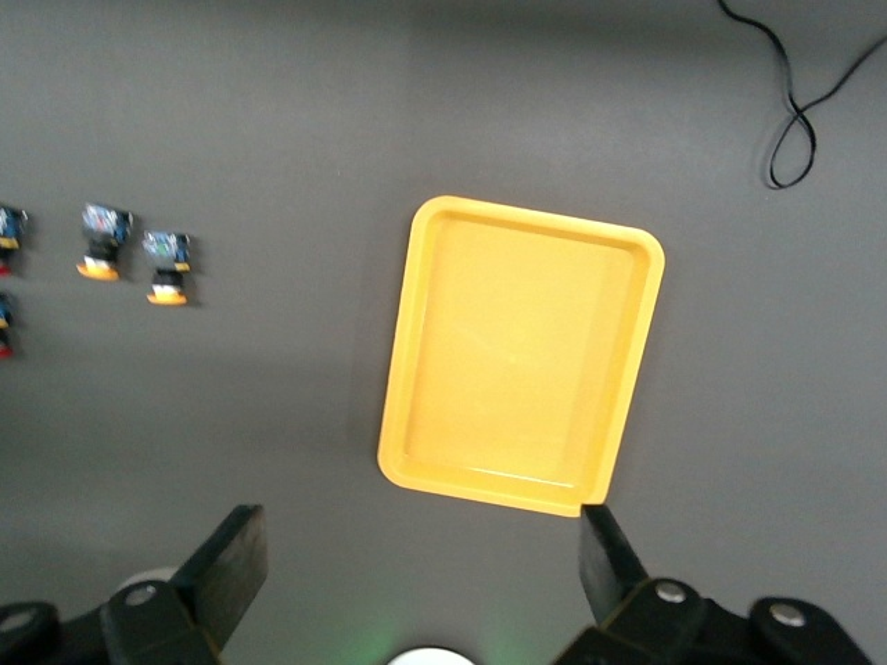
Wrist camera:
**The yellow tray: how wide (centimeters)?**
26.8

